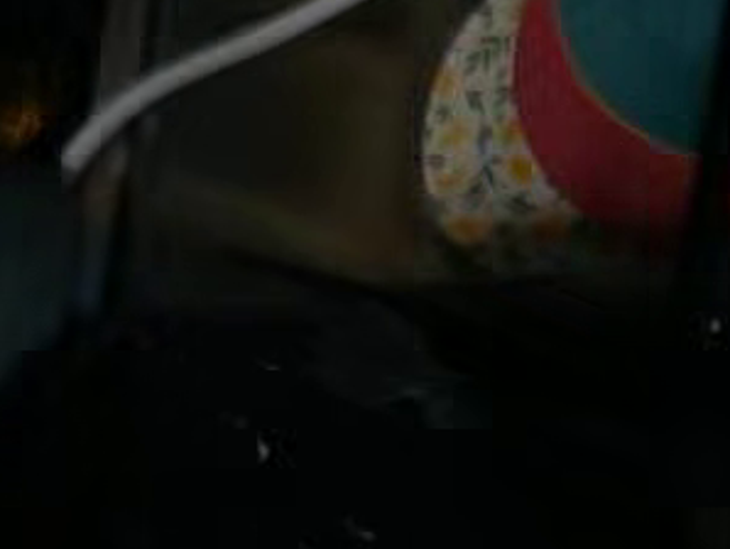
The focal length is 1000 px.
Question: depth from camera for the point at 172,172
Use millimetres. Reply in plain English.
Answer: Its depth is about 427 mm.

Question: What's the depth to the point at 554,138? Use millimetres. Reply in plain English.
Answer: 441 mm or so.

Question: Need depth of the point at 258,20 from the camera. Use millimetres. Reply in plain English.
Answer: About 462 mm.

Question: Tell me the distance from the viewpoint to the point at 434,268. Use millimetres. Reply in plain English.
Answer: 502 mm from the camera.

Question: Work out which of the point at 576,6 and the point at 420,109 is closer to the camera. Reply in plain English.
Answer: The point at 576,6 is closer.

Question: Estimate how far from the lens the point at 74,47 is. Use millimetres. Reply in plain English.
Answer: Depth: 445 mm.

